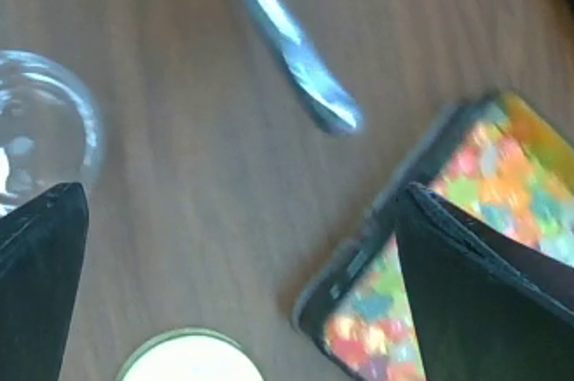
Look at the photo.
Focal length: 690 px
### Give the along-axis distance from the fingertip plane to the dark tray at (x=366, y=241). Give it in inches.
Roughly 3.8 inches.

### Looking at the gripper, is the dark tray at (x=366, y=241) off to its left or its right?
Pretty sure it's right.

